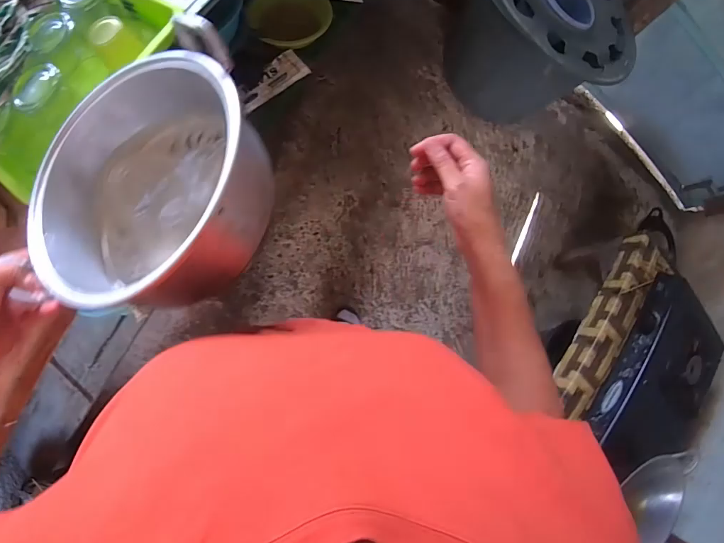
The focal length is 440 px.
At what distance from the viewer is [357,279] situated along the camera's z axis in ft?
4.61

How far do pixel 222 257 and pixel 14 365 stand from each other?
0.45 m

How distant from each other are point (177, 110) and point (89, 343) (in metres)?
0.95

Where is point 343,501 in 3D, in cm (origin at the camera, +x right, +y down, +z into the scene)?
(-0.3, 10.6, 18.3)

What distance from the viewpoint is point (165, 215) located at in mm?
405

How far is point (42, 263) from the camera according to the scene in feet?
1.01

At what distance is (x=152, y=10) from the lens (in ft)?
1.61

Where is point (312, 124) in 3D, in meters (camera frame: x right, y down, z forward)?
(-0.149, -0.497, 1.425)

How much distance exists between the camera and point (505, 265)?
39.6cm

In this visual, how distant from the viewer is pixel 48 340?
51.4cm

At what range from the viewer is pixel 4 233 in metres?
0.47

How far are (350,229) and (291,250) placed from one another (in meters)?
0.20

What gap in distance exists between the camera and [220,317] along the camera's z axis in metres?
1.34

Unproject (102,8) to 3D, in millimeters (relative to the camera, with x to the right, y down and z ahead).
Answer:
(-351, -401, 474)

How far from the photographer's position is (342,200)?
1.43 m
